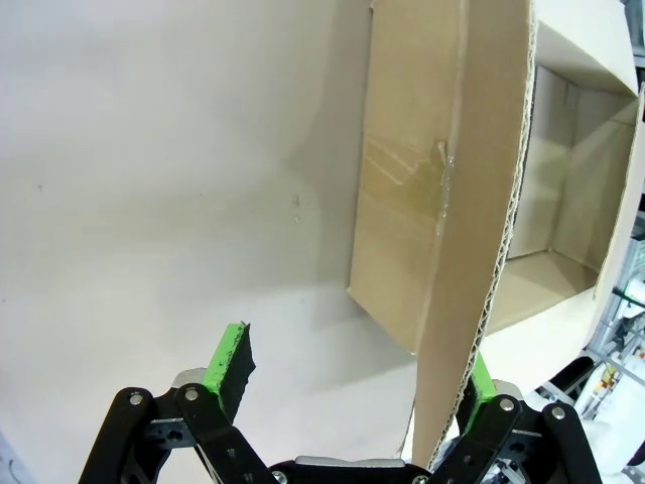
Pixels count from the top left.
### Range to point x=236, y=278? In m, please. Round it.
Looks like 0.28 m.

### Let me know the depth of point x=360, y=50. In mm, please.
Close to 265 mm.

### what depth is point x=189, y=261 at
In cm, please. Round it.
25 cm.

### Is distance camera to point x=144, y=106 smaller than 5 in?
No

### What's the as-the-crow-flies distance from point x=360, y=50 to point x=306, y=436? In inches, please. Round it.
Just about 15 in.

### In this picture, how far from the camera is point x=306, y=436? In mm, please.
Point x=306, y=436 sits about 376 mm away.

